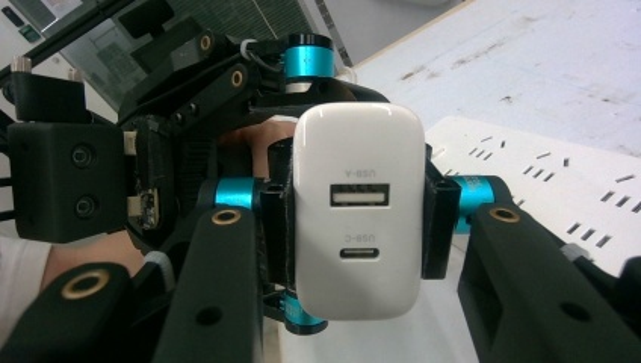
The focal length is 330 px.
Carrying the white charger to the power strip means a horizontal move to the right in the frame.
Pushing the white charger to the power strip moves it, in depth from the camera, farther
